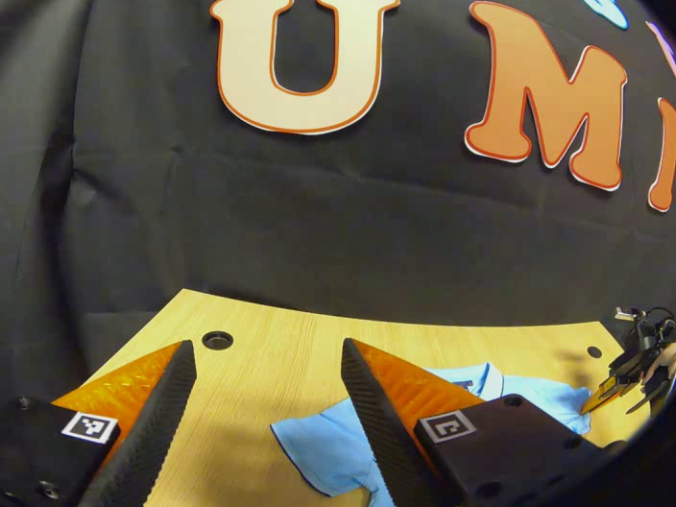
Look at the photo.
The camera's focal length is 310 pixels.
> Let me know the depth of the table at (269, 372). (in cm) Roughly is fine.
approx. 44 cm
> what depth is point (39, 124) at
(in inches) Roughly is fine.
approx. 12 in
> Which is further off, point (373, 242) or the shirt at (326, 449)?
point (373, 242)
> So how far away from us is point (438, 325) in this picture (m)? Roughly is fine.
approx. 0.61 m
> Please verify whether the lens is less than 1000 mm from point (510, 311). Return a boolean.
true
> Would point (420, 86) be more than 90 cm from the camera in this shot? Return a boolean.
false
